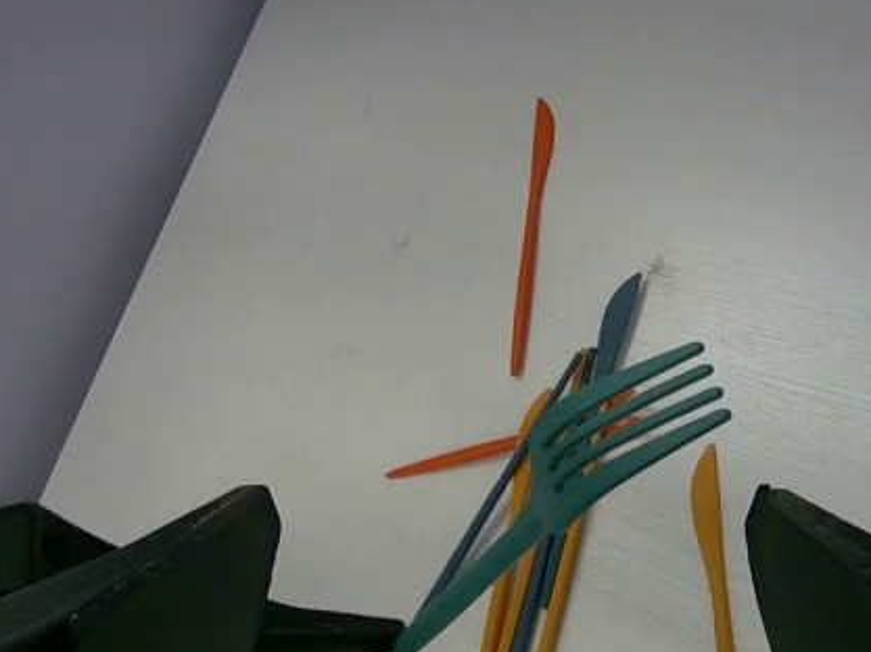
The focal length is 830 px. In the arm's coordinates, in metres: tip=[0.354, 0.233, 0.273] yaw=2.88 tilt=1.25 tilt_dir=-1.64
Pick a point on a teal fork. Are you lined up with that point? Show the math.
Teal fork: at (571, 481)
Where the gripper would land, going straight down: (553, 520)
Gap right in the picture ≈ 0.004 m
Gap up in the picture ≈ 0.007 m
Picture right, in the arm's axes = (cos(yaw), sin(yaw)) = (cos(2.88), sin(2.88)) = (-0.966, 0.259)
Picture up, in the arm's axes = (-sin(yaw), cos(yaw)) = (-0.259, -0.966)
Move = gap right × picture right + gap up × picture up = 0.004 × (-0.966, 0.259) + 0.007 × (-0.259, -0.966) = (-0.006, -0.006) m
New position = tip + move = (0.354, 0.233) + (-0.006, -0.006) = (0.348, 0.227) m
Length of the move = √((-0.006)² + (-0.006)²) = 0.008 m
Lined up (within 0.02 m)? 0.008 < 0.02, so yes
